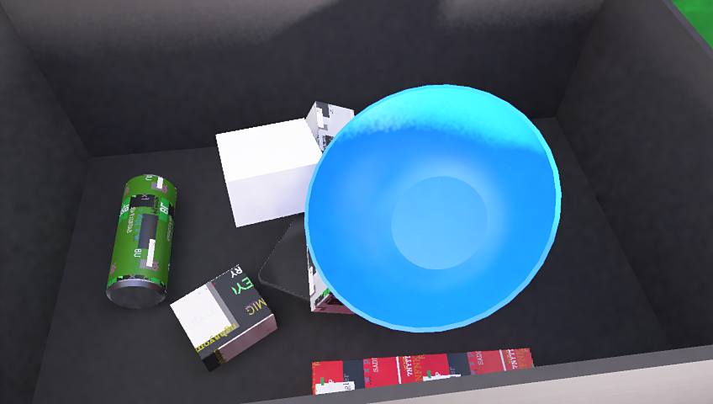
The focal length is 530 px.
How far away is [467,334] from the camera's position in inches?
19.87

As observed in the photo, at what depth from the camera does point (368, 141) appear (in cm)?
42.7

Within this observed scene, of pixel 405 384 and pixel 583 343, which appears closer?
pixel 405 384

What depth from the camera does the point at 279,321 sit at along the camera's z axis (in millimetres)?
513

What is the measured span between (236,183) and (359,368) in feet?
0.596

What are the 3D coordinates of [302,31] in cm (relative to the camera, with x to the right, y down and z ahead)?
(-5.5, -17.4, 53.9)

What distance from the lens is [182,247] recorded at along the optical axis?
56.3 centimetres

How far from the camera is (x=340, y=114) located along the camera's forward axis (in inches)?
20.53

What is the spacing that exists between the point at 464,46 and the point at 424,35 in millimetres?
50

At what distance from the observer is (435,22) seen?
55.0cm

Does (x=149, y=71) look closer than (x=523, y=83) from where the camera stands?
Yes

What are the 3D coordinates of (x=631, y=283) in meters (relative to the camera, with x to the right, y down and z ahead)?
(0.280, 0.083, 0.539)

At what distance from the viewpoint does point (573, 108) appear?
2.095ft

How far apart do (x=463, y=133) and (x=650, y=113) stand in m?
0.211

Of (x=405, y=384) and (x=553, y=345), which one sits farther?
(x=553, y=345)

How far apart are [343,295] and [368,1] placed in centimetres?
30.4

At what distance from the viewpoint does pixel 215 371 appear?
48.2 centimetres
